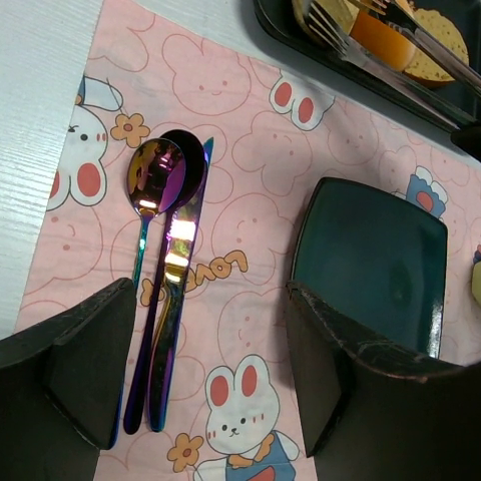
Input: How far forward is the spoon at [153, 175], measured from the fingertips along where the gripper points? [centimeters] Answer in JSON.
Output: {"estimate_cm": 11.5}
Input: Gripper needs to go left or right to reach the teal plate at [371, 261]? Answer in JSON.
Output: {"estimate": "right"}
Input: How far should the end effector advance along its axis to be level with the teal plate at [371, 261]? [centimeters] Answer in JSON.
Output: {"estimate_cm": 13.1}
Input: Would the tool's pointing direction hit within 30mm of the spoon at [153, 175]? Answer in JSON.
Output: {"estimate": false}
